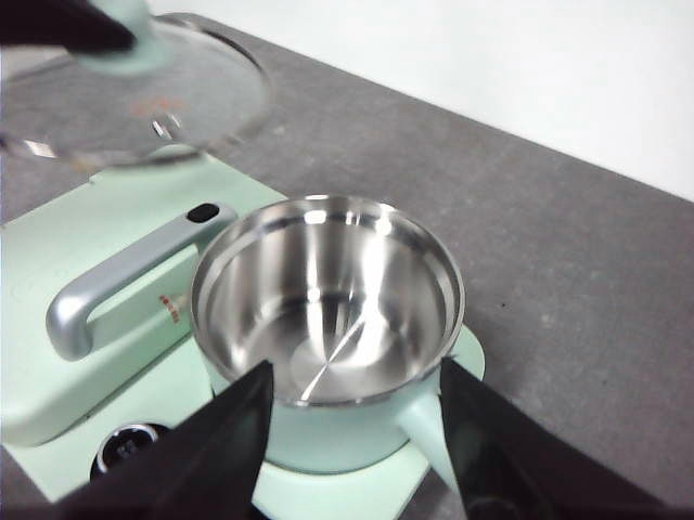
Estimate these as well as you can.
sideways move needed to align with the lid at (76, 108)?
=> Something like 0.159 meters to the left.
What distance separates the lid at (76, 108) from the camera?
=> That's 0.280 meters.
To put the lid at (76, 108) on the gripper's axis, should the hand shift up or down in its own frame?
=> You'd move up.
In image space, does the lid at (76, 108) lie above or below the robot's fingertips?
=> In the picture, the lid at (76, 108) is above the robot's fingertips.
